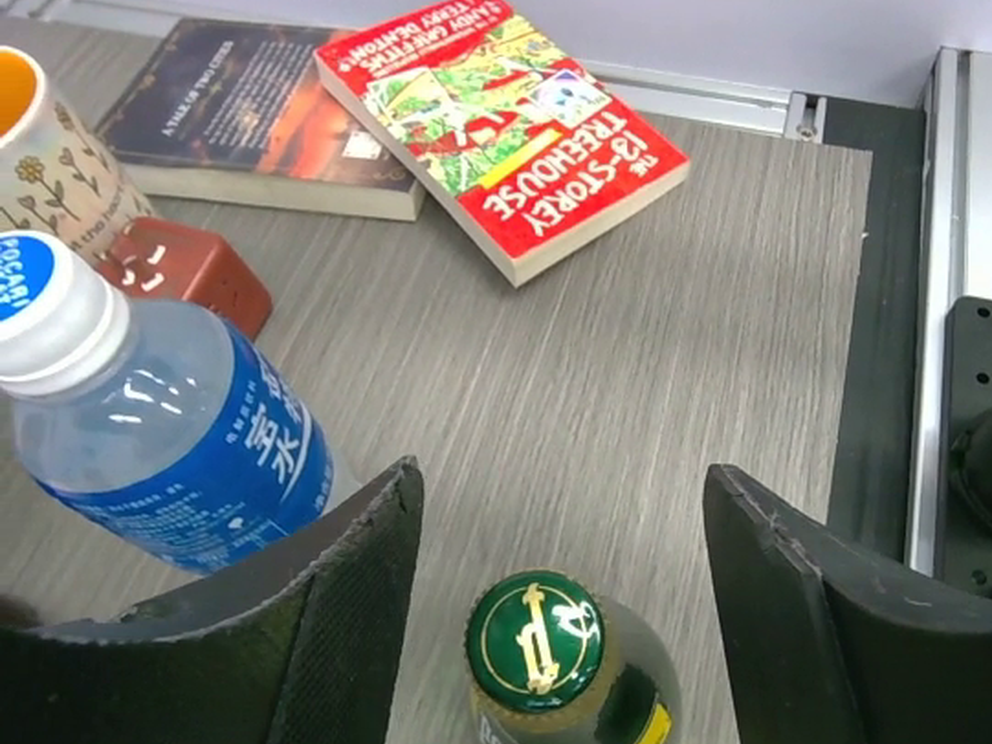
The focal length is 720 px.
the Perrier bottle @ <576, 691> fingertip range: 41 mm.
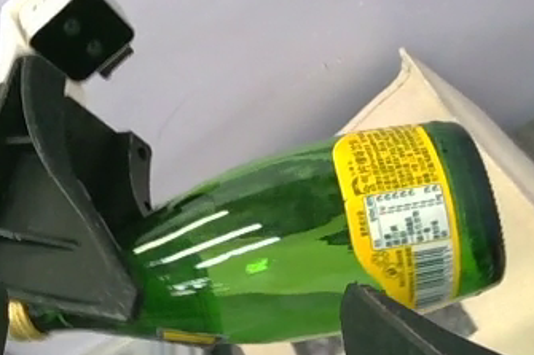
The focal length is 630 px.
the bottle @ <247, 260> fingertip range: 58 mm.
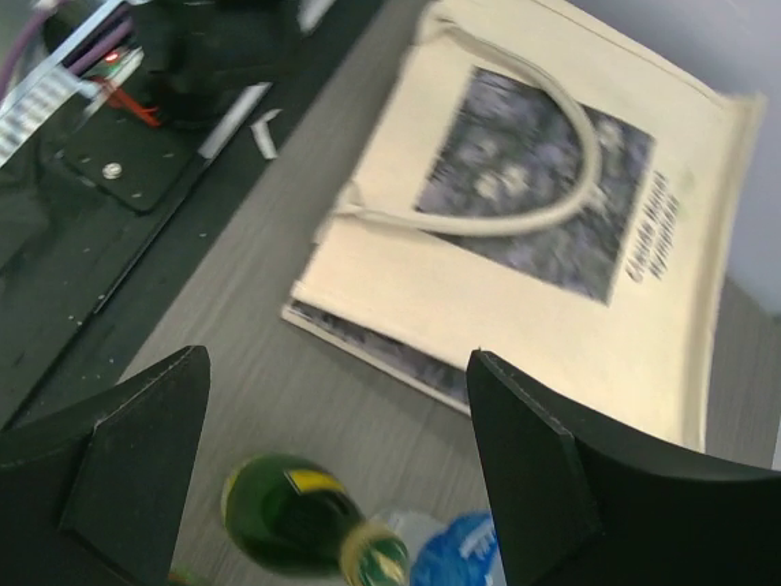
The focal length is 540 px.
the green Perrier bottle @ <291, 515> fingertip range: 158 mm.
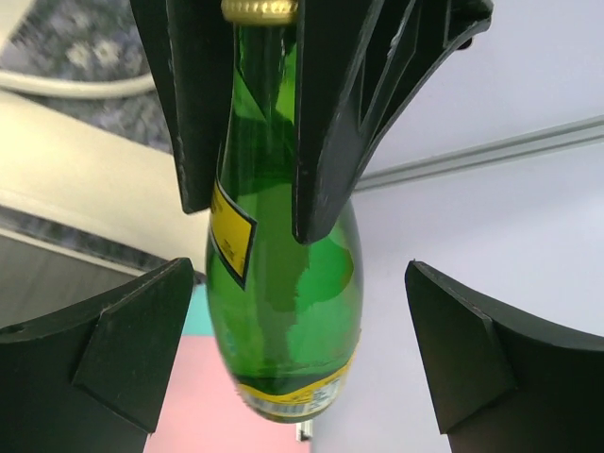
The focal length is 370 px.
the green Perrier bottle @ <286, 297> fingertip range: 22 mm.
